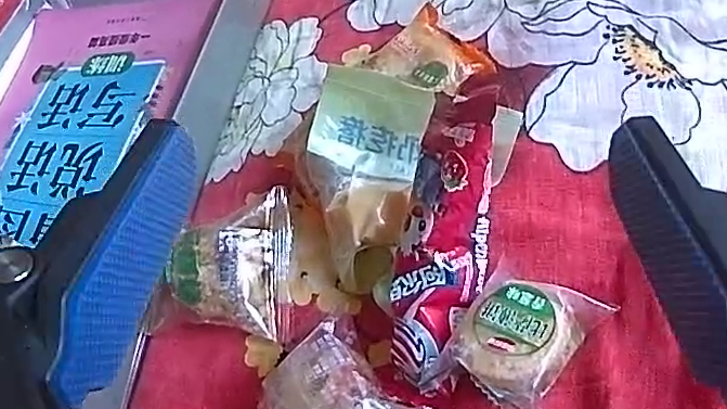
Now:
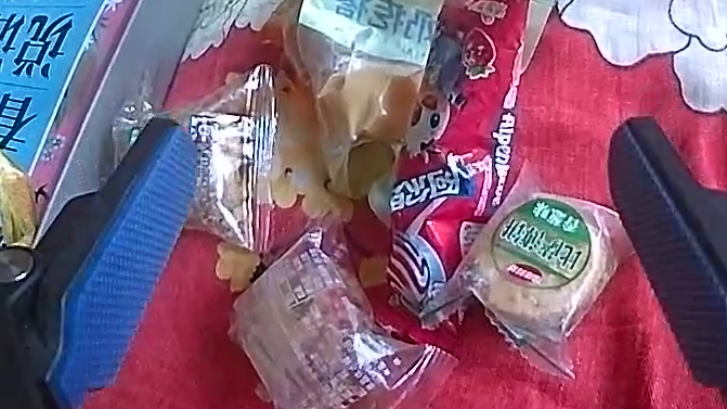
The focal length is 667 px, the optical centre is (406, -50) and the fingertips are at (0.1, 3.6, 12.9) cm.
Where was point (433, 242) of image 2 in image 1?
[427, 324]
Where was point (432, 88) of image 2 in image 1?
[419, 200]
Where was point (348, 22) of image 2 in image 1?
[348, 148]
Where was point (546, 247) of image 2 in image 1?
[518, 323]
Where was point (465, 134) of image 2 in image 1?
[447, 236]
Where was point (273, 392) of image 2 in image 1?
out of view
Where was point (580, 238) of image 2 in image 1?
[546, 314]
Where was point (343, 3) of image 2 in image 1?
[344, 132]
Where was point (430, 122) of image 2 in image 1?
[419, 227]
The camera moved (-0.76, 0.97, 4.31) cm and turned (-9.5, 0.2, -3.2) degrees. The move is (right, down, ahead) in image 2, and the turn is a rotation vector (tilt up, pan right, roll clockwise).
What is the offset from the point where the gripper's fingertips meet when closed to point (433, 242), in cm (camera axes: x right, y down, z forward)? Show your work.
Match in image 1: (427, 324)
Lens distortion: too large to triangulate
Depth by eye ≈ 17.3 cm
Right of the camera ≈ 0.8 cm
Down from the camera ≈ 8.1 cm
From the fingertips = (right, down, depth) − fingertips = (0.8, 8.1, 17.3) − (0.1, 3.6, 12.9) = (0.7, 4.5, 4.4) cm
Between the fingers? no
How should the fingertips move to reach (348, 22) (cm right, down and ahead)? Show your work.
Match in image 1: (348, 148)
Lens distortion: small
With the camera's turn undone = (348, 148) rotated by (9.5, -0.2, 3.2) degrees = (340, 29)
Parallax in x = 340 − 348 = -8 px, too small to triangulate
Depth by eye ≈ 22.1 cm
Right of the camera = (x − centre x) × depth / focal length = (348 − 406) × 22.1 / 667 = -1.9 cm
Down from the camera = (y − centre y) × depth / focal length = (22 − (-50)) × 22.1 / 667 = 2.4 cm
From the fingertips = (right, down, depth) − fingertips = (-1.9, 2.4, 22.1) − (0.1, 3.6, 12.9) = (-2.0, -1.2, 9.2) cm
Between the fingers? no
